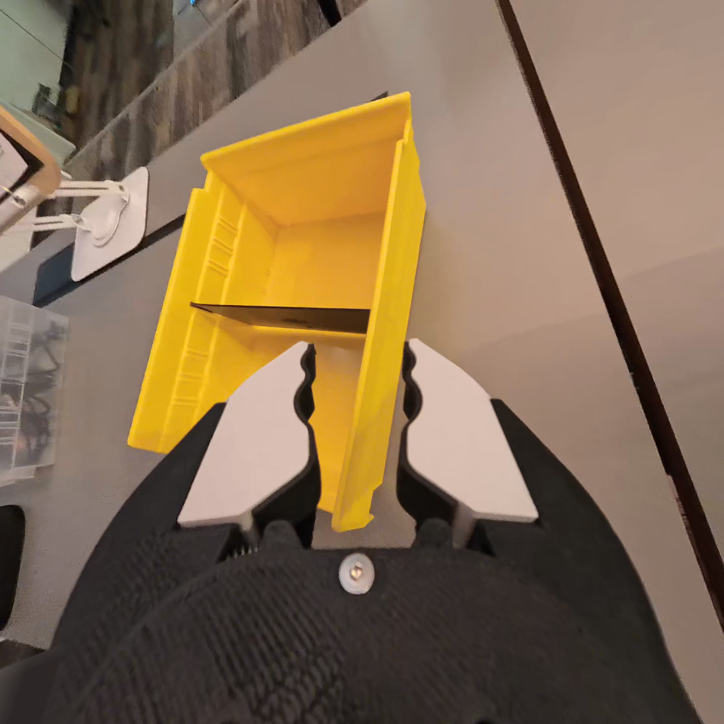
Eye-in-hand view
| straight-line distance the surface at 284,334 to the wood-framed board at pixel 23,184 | 0.385 meters |
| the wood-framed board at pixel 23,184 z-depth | 0.377 meters |
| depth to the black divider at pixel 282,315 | 0.263 meters |
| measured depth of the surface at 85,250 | 0.586 meters |
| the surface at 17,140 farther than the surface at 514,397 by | 0.109 meters |
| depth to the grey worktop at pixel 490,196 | 0.271 meters |
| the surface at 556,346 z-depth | 0.228 meters |
